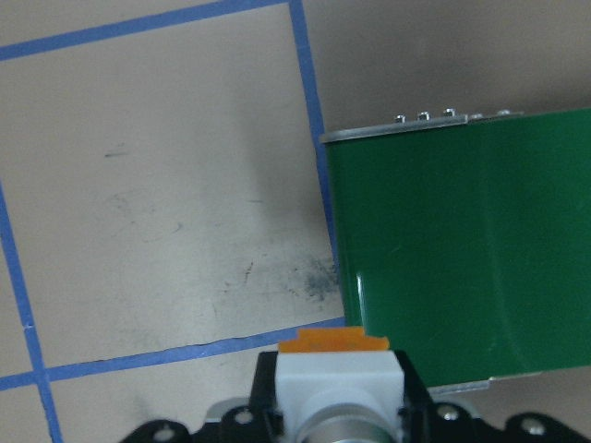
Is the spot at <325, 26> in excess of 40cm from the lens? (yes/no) No
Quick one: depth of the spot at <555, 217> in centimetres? Around 24.9cm
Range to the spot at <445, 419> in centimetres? Around 10.9cm
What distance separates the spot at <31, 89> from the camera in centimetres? Around 31.1cm
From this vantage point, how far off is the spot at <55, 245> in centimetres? Around 32.1cm
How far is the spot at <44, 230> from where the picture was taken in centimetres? Around 32.0cm
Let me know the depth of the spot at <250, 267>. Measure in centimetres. Around 32.2cm
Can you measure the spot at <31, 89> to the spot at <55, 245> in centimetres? Around 11.6cm
